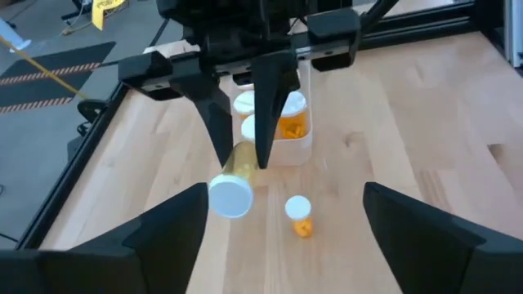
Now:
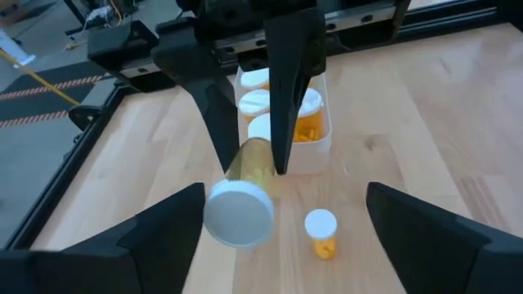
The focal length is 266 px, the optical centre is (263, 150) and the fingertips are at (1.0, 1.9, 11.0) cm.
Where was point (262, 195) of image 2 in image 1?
[247, 185]
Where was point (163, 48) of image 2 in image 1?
[177, 76]
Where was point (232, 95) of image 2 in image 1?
[228, 106]
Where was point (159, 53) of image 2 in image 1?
[174, 79]
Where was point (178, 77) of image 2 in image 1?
[187, 95]
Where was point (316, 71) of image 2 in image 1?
[292, 89]
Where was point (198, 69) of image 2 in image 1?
[203, 90]
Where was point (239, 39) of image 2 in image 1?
[234, 65]
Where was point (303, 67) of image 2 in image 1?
[280, 89]
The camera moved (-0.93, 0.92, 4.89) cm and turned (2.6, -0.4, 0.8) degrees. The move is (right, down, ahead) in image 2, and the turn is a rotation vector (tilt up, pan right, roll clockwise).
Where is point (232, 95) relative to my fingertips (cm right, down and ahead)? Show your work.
Match in image 1: (228, 106)
Lens distortion: small
Corrected for the turn = (228, 106) rotated by (-2.6, 0.4, -0.8) degrees = (230, 119)
Shift in y = 119 - 95 = 24 px
Pixels from centre = 119 - 150 = -31 px
Depth = (focal length * move down - pixels from centre * move ahead) / shift = (266 * 0.92 - (-31) * 4.89) / 24 = (244.72 - (-151.59)) / 24 = 396.31 / 24 = 16.5 cm
Right of the camera = (x - centre x) * depth / focal length = (232 - 263) * 16.5 / 266 = -1.9 cm
Down from the camera = (y - centre y) * depth / focal length = (95 - 150) * 16.5 / 266 = -3.4 cm
Offset = (right, down, depth) - fingertips = (-1.9, -3.4, 16.5) - (1.0, 1.9, 11.0) = (-2.9, -5.3, 5.5) cm
Between the fingers? no
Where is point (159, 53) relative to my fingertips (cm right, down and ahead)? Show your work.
Match in image 1: (174, 79)
Lens distortion: small
Corrected for the turn = (174, 79) rotated by (-2.6, 0.4, -0.8) degrees = (176, 93)
Shift in y = 93 - 53 = 40 px
Pixels from centre = 93 - 150 = -57 px
Depth = (focal length * move down - pixels from centre * move ahead) / shift = (266 * 0.92 - (-57) * 4.89) / 40 = (244.72 - (-278.73)) / 40 = 523.45 / 40 = 13.1 cm
Right of the camera = (x - centre x) * depth / focal length = (159 - 263) * 13.1 / 266 = -5.1 cm
Down from the camera = (y - centre y) * depth / focal length = (53 - 150) * 13.1 / 266 = -4.8 cm
Offset = (right, down, depth) - fingertips = (-5.1, -4.8, 13.1) - (1.0, 1.9, 11.0) = (-6.1, -6.7, 2.1) cm
Between the fingers? no
